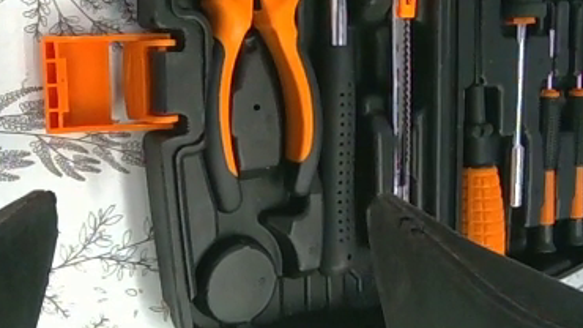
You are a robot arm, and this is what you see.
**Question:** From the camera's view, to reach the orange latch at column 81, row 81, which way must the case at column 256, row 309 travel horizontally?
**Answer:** Left.

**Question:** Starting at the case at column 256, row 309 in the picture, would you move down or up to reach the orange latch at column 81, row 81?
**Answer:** Up.

